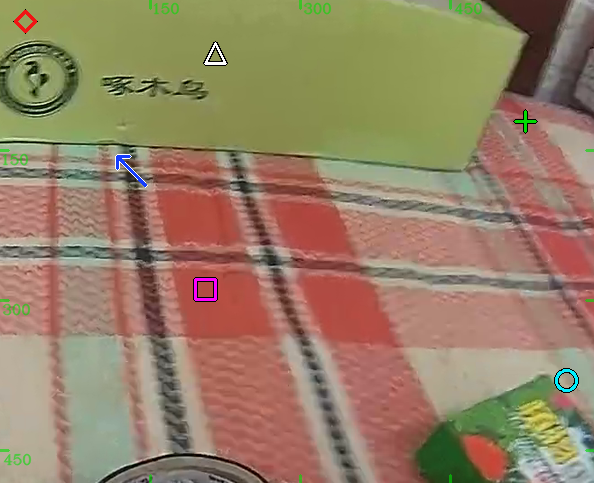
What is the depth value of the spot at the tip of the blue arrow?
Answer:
about 28.2 cm
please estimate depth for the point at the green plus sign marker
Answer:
about 45.9 cm
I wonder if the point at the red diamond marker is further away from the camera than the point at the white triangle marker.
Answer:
no
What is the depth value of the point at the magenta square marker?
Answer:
about 23.2 cm
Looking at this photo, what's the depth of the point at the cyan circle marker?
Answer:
about 26.1 cm
